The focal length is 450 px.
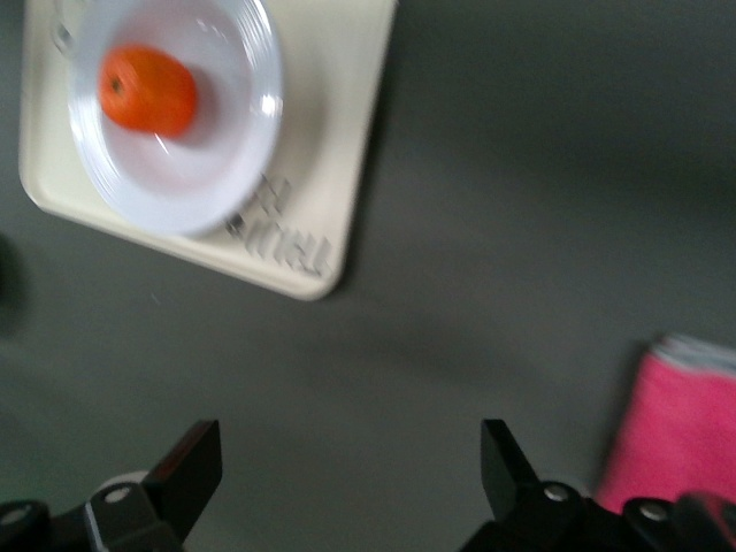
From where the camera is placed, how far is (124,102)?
33.9cm

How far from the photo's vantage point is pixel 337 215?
34.1 cm

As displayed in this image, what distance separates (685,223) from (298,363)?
291 mm

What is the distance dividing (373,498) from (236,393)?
15.1 cm

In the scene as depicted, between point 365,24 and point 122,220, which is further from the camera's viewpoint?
point 122,220

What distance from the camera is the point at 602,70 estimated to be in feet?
0.870

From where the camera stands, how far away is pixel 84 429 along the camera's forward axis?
19.56 inches

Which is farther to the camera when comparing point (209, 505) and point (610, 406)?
point (209, 505)

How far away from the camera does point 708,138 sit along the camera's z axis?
24.9 centimetres

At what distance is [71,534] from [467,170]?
10.84 inches

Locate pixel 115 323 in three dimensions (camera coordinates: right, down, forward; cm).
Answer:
(-26.4, 4.7, 45.5)

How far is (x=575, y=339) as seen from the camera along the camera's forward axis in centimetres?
28.9

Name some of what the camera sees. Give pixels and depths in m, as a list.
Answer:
- tray [335, 138]: 0.336 m
- orange [145, 91]: 0.337 m
- pink cloth [673, 427]: 0.258 m
- plate [174, 173]: 0.403 m

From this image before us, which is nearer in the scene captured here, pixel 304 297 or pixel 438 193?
pixel 438 193

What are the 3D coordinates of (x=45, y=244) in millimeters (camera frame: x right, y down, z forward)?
(-357, -36, 483)

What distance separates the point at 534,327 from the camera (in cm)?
29.8

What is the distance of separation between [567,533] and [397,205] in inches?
10.10

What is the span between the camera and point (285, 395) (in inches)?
15.09
